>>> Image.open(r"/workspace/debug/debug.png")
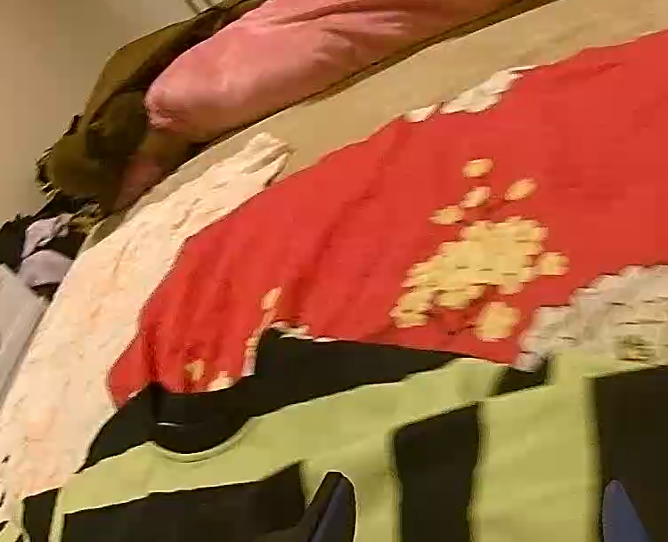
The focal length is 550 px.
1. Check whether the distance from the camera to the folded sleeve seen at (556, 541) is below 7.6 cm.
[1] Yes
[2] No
[2]
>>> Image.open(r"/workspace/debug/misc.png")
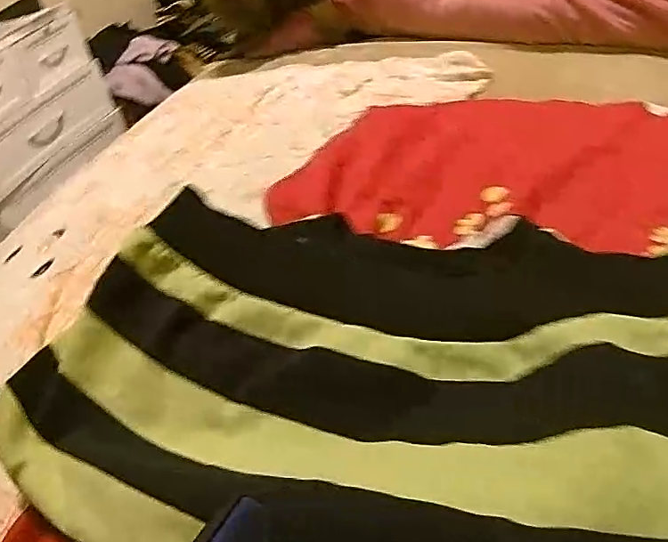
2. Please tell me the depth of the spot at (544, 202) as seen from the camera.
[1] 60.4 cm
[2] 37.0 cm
[2]
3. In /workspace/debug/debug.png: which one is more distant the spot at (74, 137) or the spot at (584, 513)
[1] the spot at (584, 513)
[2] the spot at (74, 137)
[2]
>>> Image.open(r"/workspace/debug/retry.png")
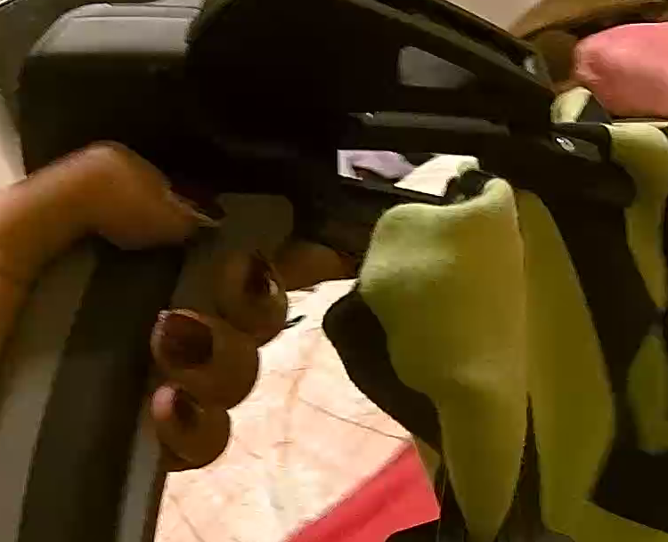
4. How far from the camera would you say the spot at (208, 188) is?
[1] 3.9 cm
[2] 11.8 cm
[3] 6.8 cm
[2]
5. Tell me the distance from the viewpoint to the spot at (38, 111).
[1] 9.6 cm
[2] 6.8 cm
[1]
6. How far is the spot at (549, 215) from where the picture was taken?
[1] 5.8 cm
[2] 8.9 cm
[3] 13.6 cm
[3]
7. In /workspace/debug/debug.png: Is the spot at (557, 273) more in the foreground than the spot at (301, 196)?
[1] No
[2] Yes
[2]
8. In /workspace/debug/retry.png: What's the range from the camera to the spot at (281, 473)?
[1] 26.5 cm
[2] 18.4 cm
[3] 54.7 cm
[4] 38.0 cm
[4]
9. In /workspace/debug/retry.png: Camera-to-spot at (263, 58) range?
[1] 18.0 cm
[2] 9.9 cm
[2]
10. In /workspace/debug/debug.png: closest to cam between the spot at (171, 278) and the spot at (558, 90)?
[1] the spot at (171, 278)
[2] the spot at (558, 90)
[2]
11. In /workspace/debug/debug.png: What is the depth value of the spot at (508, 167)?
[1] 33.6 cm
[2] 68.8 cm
[1]
